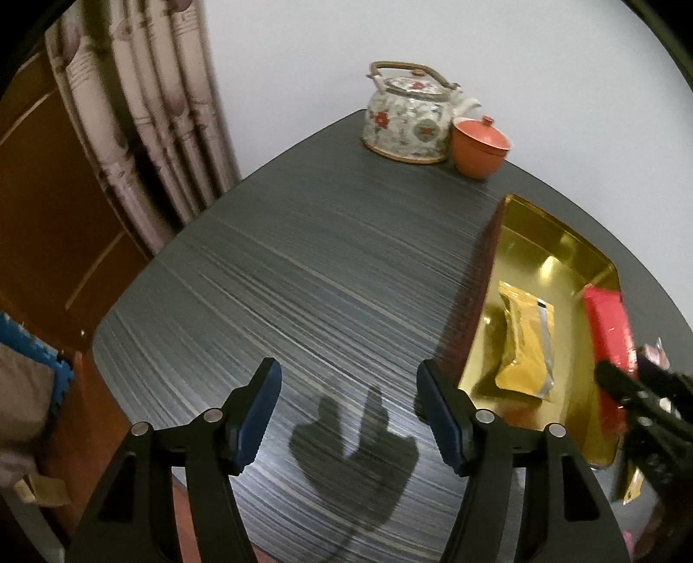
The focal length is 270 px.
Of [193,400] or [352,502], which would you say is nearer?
[352,502]

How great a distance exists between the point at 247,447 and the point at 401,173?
33.6cm

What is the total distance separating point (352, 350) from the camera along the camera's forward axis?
0.197 m

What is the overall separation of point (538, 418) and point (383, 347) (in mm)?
153

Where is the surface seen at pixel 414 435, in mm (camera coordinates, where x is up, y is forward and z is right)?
(-100, 165, 48)

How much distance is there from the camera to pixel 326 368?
189 millimetres

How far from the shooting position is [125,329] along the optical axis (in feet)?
0.631

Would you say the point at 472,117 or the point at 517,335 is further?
the point at 472,117

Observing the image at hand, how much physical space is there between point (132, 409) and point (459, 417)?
24.2cm

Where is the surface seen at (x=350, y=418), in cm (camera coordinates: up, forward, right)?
(-8.7, 17.1, 0.2)

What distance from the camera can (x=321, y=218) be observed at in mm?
266

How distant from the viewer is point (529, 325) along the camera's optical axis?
18.4 cm

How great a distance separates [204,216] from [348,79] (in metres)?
0.404

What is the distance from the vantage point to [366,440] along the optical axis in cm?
16.3

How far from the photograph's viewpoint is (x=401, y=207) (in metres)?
0.280

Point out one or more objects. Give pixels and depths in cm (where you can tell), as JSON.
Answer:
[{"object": "patterned teapot", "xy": [407, 117], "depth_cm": 27.7}, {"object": "yellow snack packet", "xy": [527, 341], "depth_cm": 17.4}, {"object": "wooden door", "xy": [43, 207]}, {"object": "orange lidded cup", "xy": [479, 145], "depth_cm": 26.5}, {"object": "curtain", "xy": [143, 130]}]

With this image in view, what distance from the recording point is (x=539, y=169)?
342mm

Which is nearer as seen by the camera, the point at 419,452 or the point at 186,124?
the point at 419,452
